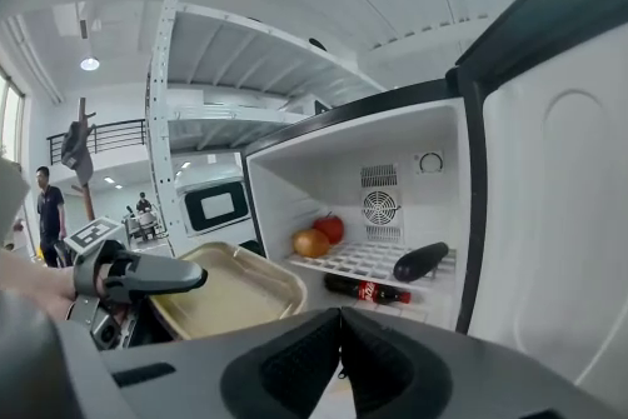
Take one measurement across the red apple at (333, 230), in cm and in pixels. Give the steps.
Physical size: about 7.5 cm
Endpoints: (320, 217), (342, 238)
Size in pixels = sqrt((342 - 320)^2 + (238 - 217)^2) = 30 px
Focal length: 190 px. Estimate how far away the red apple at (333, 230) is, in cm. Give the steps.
Distance = focal length * physical size / size in pixels = 190 * 7.5 / 30 = 47.5 cm
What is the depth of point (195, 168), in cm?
59.1
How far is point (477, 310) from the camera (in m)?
0.12
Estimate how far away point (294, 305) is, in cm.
16.7
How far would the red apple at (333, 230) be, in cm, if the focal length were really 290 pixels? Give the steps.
Distance = focal length * physical size / size in pixels = 290 * 7.5 / 30 = 72.5 cm
